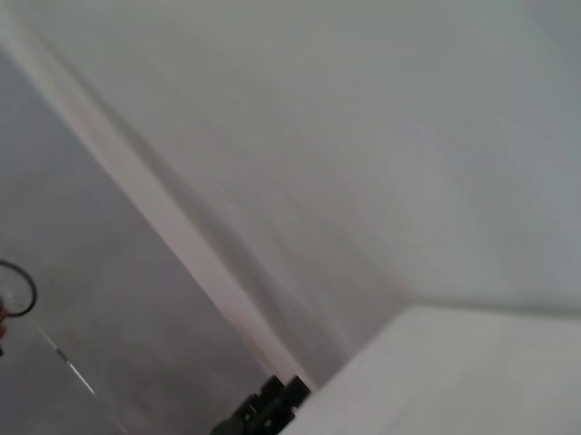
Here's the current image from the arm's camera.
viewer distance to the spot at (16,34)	1.3 metres
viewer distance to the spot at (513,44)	0.4 metres
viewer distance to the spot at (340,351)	1.1 metres
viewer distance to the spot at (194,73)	0.8 metres
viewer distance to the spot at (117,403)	1.5 metres
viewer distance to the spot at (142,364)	1.5 metres
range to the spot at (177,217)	1.3 metres
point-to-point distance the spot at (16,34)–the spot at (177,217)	0.6 metres
